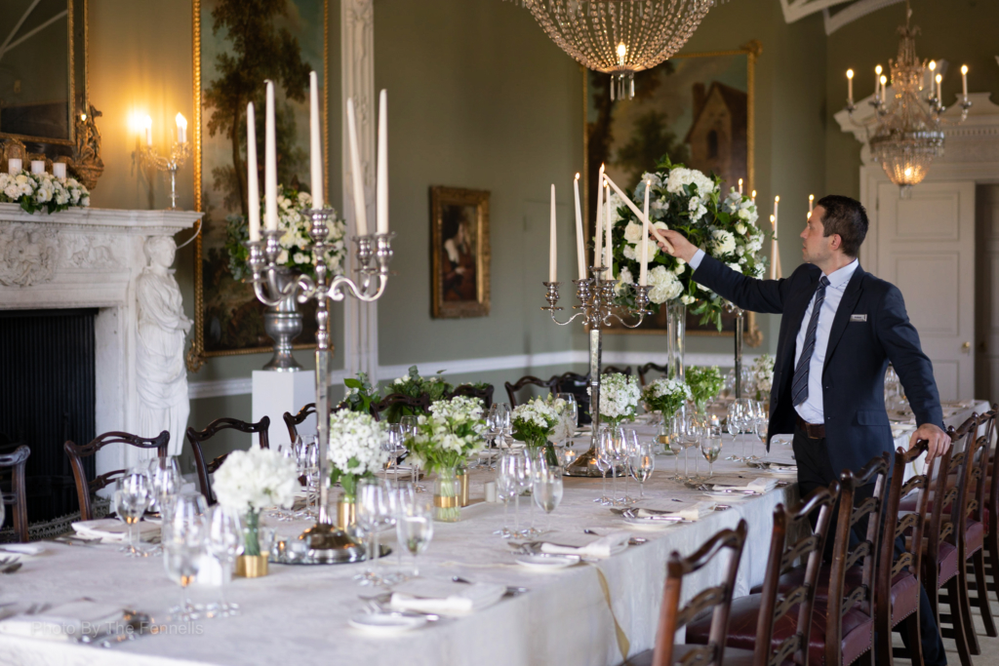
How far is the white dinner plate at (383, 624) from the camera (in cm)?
216.8
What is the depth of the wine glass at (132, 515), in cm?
282.2
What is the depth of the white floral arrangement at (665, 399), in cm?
513.7
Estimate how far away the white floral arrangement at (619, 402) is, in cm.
440.6
